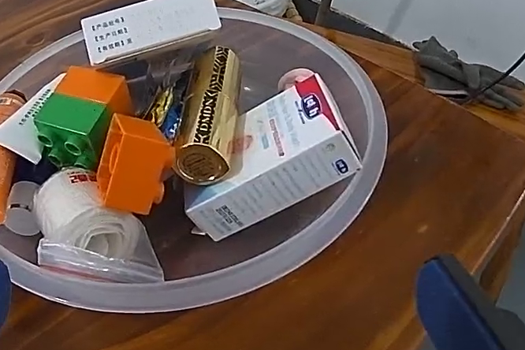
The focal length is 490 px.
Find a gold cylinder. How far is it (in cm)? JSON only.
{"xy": [213, 116], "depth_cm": 20.8}
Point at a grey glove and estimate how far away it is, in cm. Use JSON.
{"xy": [465, 68], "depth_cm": 75.3}
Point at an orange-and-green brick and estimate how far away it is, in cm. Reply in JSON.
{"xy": [75, 120], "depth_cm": 21.1}
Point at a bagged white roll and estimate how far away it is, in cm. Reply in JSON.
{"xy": [87, 222], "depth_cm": 18.5}
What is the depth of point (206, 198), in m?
0.20
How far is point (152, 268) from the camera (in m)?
0.19
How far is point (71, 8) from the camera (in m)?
0.44
